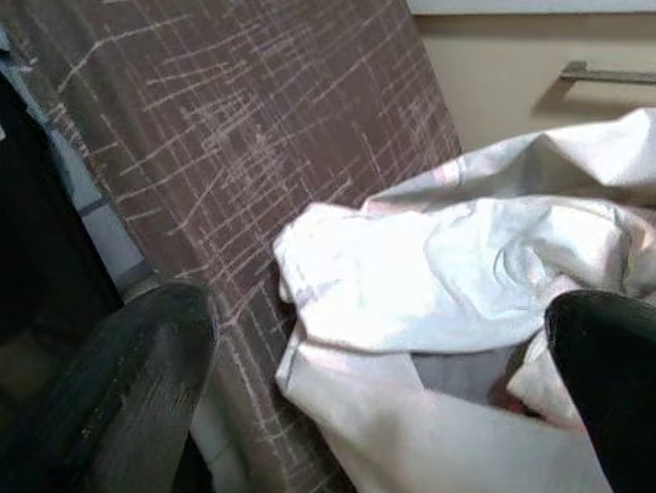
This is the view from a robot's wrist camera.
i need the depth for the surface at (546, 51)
Maybe 51.4 cm.
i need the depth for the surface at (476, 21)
Maybe 53.9 cm.
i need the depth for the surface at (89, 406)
Maybe 6.2 cm.
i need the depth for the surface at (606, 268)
Maybe 36.7 cm.
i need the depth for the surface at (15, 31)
Maybe 32.1 cm.
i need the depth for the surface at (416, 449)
Maybe 25.4 cm.
